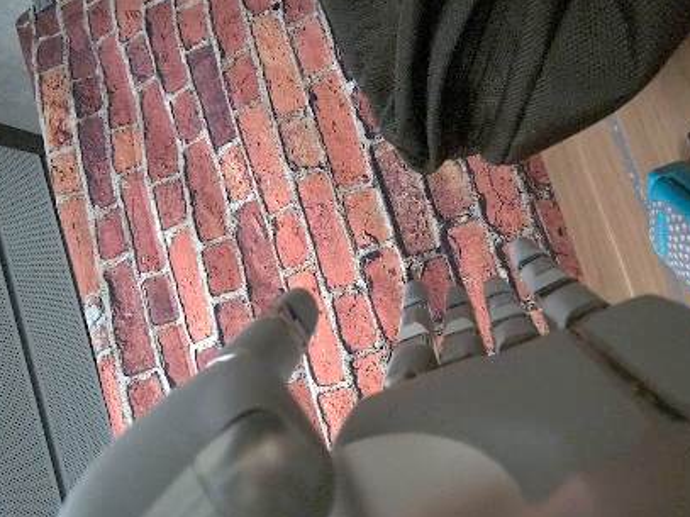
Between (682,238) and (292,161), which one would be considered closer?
(682,238)

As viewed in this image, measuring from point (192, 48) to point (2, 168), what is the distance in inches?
44.00

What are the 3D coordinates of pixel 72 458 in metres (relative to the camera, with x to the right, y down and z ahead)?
(-0.833, 0.578, 1.321)

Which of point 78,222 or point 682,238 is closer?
point 682,238

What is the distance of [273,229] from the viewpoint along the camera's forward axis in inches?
26.78

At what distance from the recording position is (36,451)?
1.26 metres

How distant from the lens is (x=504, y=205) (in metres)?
0.54

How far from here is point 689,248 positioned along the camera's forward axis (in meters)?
0.17

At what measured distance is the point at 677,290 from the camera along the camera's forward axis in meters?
0.25

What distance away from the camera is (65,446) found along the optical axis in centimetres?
132.1

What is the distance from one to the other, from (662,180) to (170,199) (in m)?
0.76

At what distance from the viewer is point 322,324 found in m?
0.63

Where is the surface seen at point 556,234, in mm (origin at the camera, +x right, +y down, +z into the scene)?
(313, -32, 514)

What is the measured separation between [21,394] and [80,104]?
0.89 meters

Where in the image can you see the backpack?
(551,41)

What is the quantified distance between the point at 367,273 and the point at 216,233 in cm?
29.4

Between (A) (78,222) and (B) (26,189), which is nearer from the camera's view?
(A) (78,222)

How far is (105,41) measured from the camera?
2.889ft
